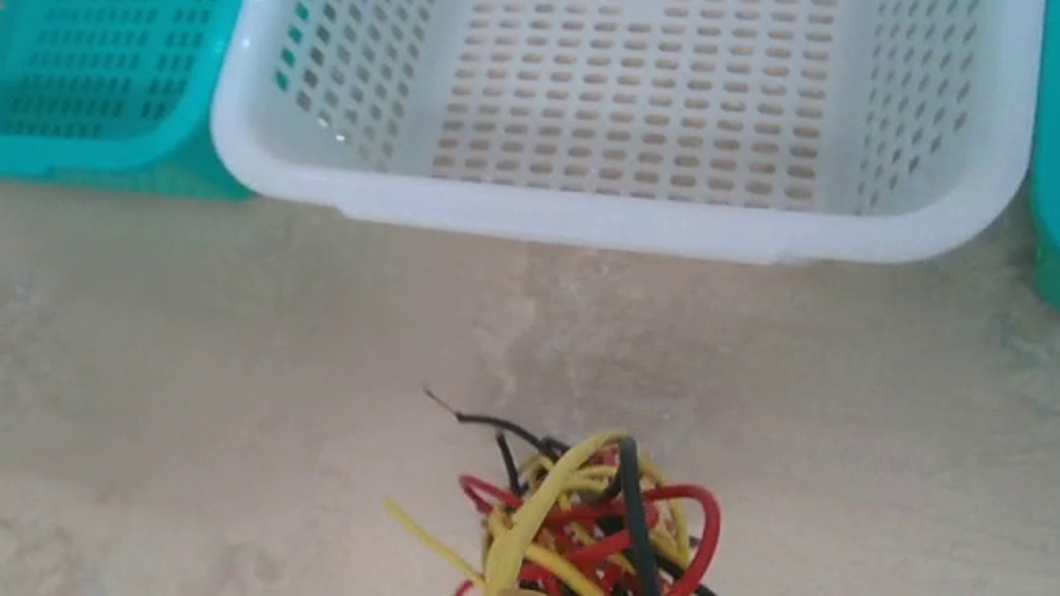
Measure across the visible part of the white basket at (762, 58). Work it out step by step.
Actual size ≈ 26.3 cm
Edge pixels: (229, 57), (1038, 57)
Apparent size = 1038 - 229 = 809 px
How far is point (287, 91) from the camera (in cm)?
31.4
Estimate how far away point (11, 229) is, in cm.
44.2
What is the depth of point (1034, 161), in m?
0.227
